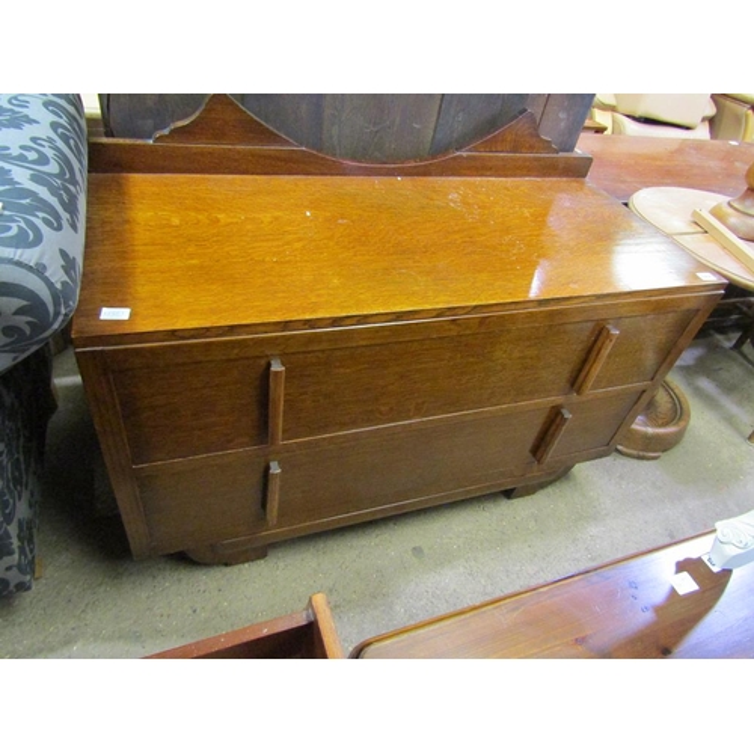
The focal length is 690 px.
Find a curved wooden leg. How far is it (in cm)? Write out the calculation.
Position in the image: (226, 554)
Edges: (186, 554), (266, 552)
Size in pixels = sqrt((266 - 186)^2 + (554 - 552)^2) = 80 px
Real size ≈ 15.2 cm
Distance from the camera = focal length * real size / size in pixels = 690 * 15.2 / 80 = 131.1 cm
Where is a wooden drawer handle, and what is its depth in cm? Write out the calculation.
Position in the image: (276, 401)
Edges: (275, 444), (278, 359)
Size in pixels = sqrt((278 - 275)^2 + (444 - 359)^2) = 85 px
Real size ≈ 12.6 cm
Distance from the camera = focal length * real size / size in pixels = 690 * 12.6 / 85 = 102.3 cm
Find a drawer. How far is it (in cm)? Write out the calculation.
Position in the image: (371, 377)
Edges: (122, 409), (683, 332)
Size in pixels = sqrt((683 - 122)^2 + (409 - 332)^2) = 566 px
Real size ≈ 89.7 cm
Distance from the camera = focal length * real size / size in pixels = 690 * 89.7 / 566 = 109.4 cm
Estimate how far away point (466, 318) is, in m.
1.058
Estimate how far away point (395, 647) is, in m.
0.880
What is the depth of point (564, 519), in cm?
158.4
